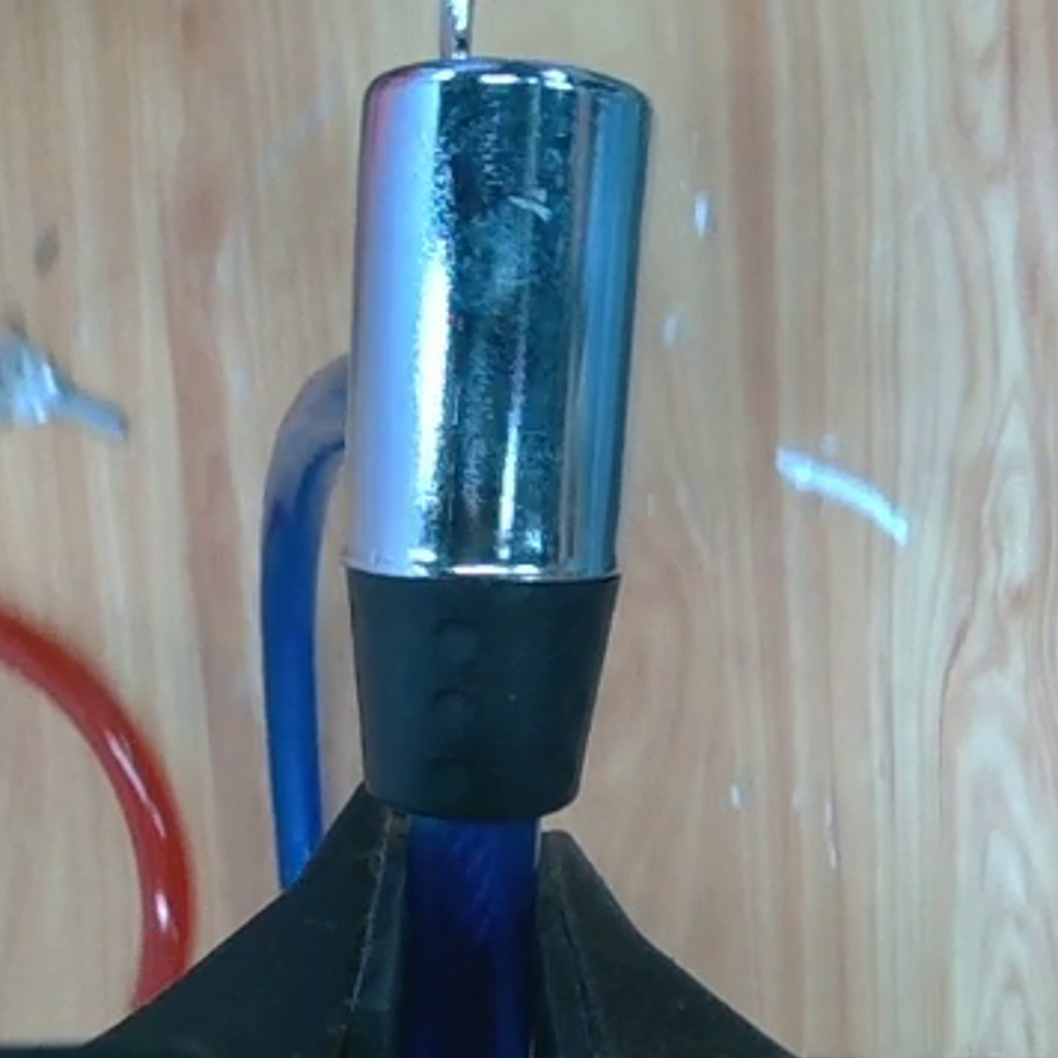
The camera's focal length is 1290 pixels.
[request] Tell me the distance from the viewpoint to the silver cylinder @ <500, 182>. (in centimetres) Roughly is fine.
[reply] Around 10cm.
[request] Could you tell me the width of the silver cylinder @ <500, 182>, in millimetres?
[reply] I'd put it at 23mm.
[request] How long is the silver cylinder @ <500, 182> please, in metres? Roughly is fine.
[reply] I'd say 0.04m.
